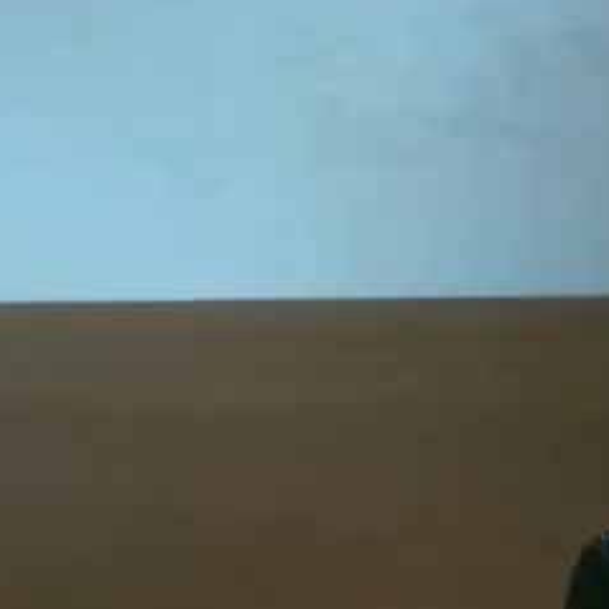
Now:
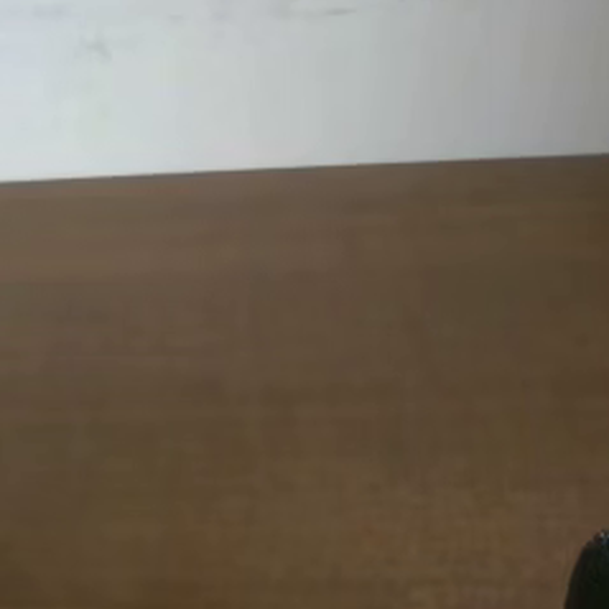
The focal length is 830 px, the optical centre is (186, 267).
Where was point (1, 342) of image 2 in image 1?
[102, 467]
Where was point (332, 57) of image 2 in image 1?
[423, 196]
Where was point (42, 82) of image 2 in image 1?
[145, 212]
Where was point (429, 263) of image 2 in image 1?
[519, 407]
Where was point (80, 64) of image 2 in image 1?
[181, 197]
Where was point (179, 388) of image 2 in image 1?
[273, 526]
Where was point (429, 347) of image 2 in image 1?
[520, 497]
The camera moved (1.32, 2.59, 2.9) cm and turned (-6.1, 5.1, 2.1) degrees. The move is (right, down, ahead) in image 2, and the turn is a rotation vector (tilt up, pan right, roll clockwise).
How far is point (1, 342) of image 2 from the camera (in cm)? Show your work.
In image 1: (102, 467)
Lens distortion: small
Without the rotation = (102, 467) rotated by (6.1, -5.1, -2.1) degrees = (35, 382)
Disparity in y = 382 - 342 = 40 px
Pixels from centre = 382 - 267 = 115 px
Depth = (focal length * move down - pixels from centre * move ahead) / disparity = (830 * 2.59 - 115 * 2.9) / 40 = (2149.7 - 333.5) / 40 = 1816.2 / 40 = 45.4 cm
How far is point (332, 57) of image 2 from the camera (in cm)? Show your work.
In image 1: (423, 196)
Lens distortion: small
Without the rotation = (423, 196) rotated by (6.1, -5.1, -2.1) degrees = (343, 101)
Disparity in y = 101 - 57 = 44 px
Pixels from centre = 101 - 267 = -166 px
Depth = (focal length * move down - pixels from centre * move ahead) / disparity = (830 * 2.59 - (-166) * 2.9) / 44 = (2149.7 - (-481.4)) / 44 = 2631.1 / 44 = 59.8 cm
